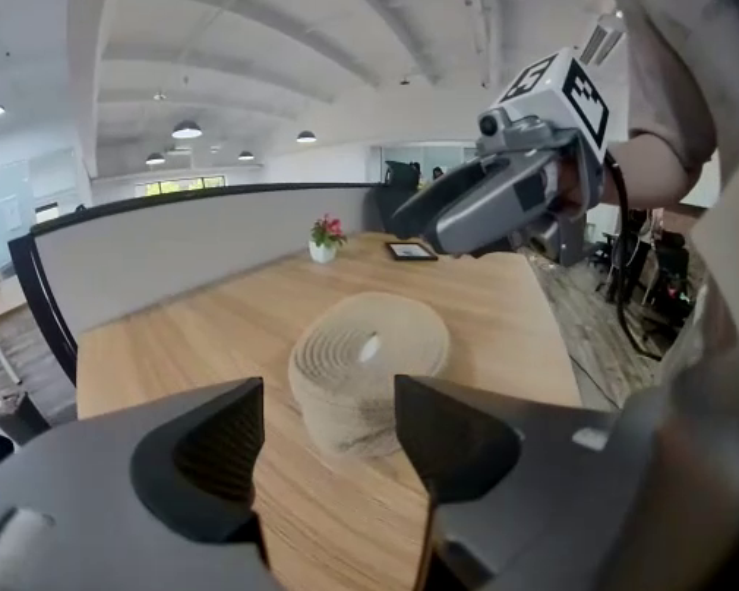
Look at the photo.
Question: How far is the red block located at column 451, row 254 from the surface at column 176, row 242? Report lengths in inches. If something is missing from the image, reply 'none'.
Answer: none

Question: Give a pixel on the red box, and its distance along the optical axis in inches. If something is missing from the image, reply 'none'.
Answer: none

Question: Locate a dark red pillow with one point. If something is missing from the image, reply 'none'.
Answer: none

Question: At which pixel can you see a grey partition, and how far away, in inches? If something is missing from the image, reply 'none'.
Answer: column 193, row 256, 18.5 inches

